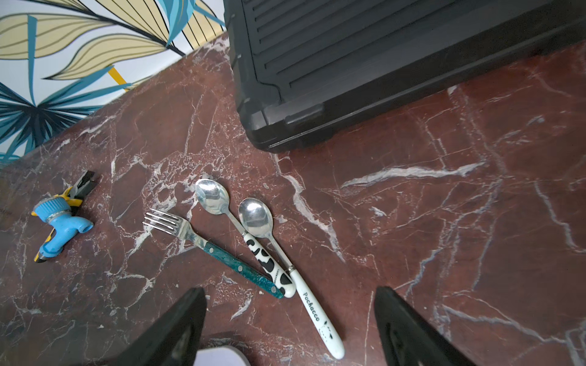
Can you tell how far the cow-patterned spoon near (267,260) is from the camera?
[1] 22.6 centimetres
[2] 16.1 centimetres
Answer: 1
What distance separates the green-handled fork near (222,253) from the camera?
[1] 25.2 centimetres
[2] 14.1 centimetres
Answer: 1
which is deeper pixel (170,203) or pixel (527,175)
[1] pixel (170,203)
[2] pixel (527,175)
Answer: 1
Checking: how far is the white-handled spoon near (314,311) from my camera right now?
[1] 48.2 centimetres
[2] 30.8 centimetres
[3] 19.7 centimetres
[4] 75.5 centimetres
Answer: 3
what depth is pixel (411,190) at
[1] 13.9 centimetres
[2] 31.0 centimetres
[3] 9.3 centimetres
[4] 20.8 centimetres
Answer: 4
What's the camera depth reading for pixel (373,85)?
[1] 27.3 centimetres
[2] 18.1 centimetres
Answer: 2
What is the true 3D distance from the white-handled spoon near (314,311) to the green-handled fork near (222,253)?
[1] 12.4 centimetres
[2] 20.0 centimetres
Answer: 1
